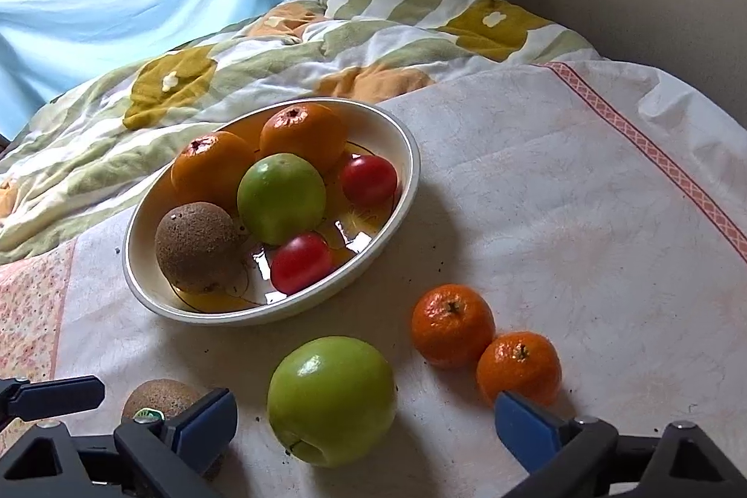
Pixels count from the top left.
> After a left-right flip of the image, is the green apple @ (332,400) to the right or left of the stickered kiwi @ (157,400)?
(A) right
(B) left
B
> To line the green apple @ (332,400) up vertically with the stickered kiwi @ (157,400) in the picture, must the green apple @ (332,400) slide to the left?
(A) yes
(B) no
A
